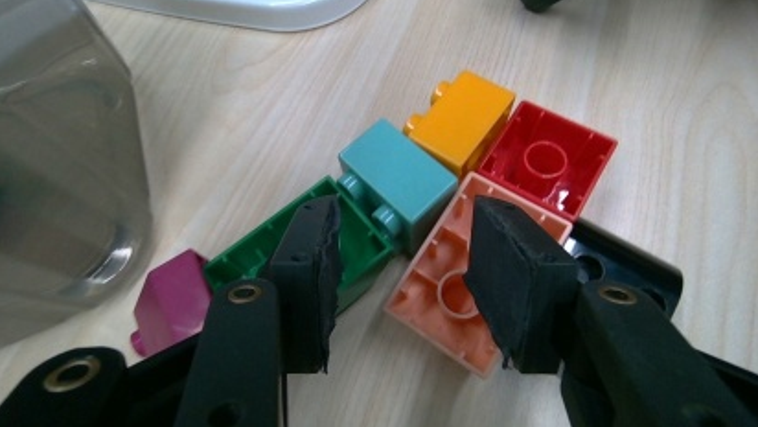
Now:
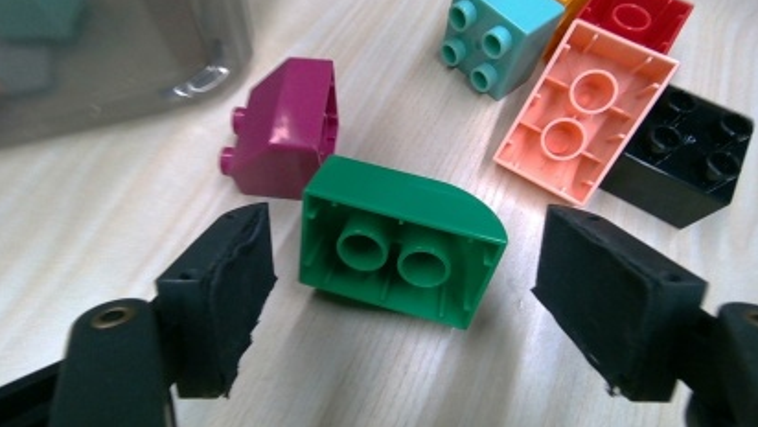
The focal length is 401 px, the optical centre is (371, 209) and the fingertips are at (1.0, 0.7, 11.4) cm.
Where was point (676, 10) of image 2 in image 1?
[597, 148]
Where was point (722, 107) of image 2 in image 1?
[647, 257]
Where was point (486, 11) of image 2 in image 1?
[370, 191]
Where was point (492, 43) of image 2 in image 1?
[379, 224]
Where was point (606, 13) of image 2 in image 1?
[516, 156]
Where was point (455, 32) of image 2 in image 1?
[347, 202]
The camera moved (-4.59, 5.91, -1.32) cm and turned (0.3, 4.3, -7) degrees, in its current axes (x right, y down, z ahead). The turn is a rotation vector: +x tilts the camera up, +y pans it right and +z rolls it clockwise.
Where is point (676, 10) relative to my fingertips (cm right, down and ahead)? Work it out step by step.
In image 1: (597, 148)
Lens distortion: small
Without the rotation = (597, 148) rotated by (-0.3, -4.3, 7) degrees = (564, 178)
Disparity in y = 178 − 10 = 168 px
Pixels from centre = 178 − 209 = -31 px
Depth = (focal length × move down − pixels from centre × move ahead) / disparity = (401 × 5.91 − (-31) × (-1.32)) / 168 = (2369.91 − 40.92) / 168 = 2328.99 / 168 = 13.9 cm
Right of the camera ≈ 10.7 cm
Down from the camera ≈ -7.0 cm
From the fingertips = (right, down, depth) − fingertips = (10.7, -7.0, 13.9) − (1.0, 0.7, 11.4) = (9.7, -7.7, 2.5) cm
Between the fingers? no
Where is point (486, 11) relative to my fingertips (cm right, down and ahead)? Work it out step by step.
In image 1: (370, 191)
Lens distortion: small
Without the rotation = (370, 191) rotated by (-0.3, -4.3, 7) degrees = (342, 191)
Disparity in y = 191 − 11 = 180 px
Pixels from centre = 191 − 209 = -18 px
Depth = (focal length × move down − pixels from centre × move ahead) / disparity = (401 × 5.91 − (-18) × (-1.32)) / 180 = (2369.91 − 23.76) / 180 = 2346.15 / 180 = 13.0 cm
Right of the camera = (x − centre x) × depth / focal length = (486 − 371) × 13.0 / 401 = 3.7 cm
Down from the camera = (y − centre y) × depth / focal length = (11 − 209) × 13.0 / 401 = -6.4 cm
From the fingertips = (right, down, depth) − fingertips = (3.7, -6.4, 13.0) − (1.0, 0.7, 11.4) = (2.7, -7.1, 1.6) cm
Between the fingers? no
